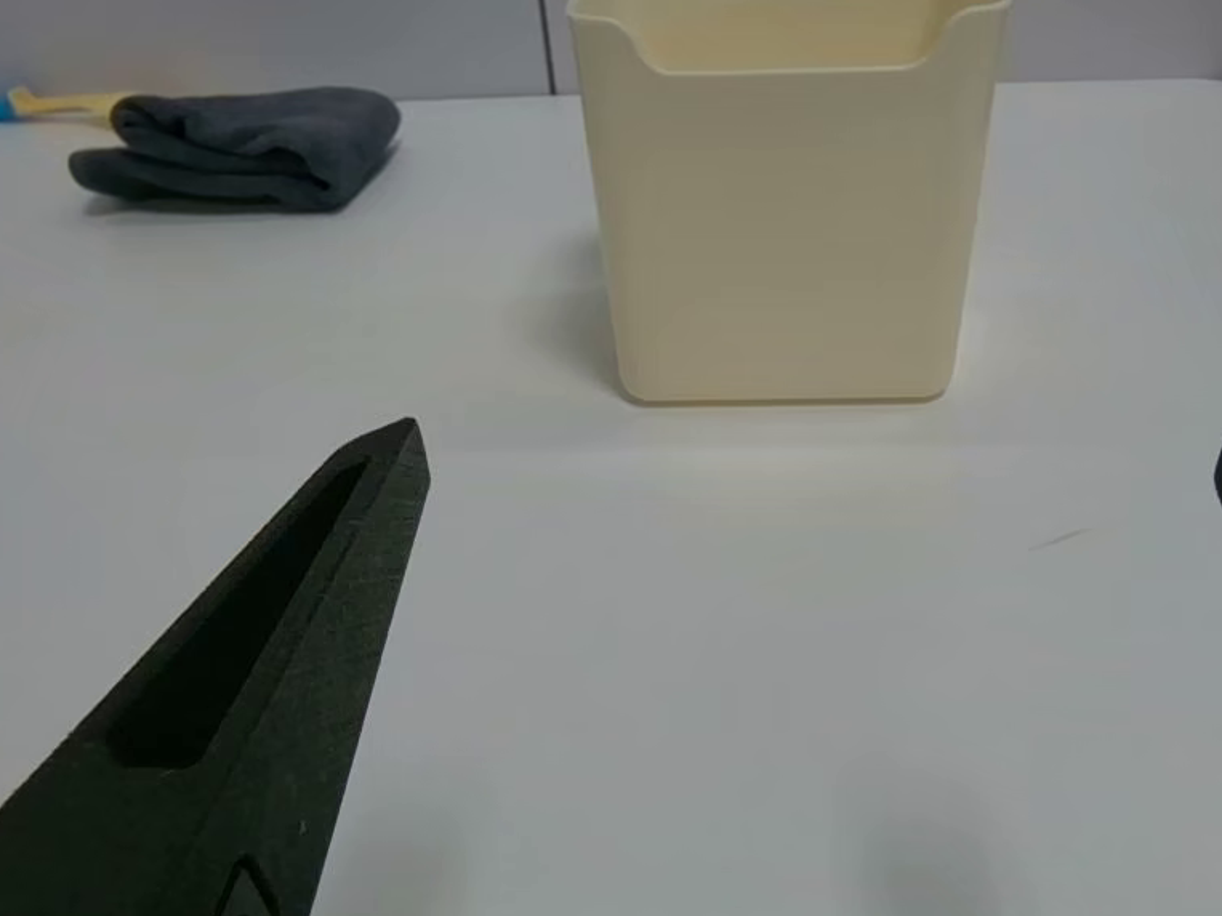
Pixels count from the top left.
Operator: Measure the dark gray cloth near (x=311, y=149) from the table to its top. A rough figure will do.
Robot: Its top is 5 centimetres up.
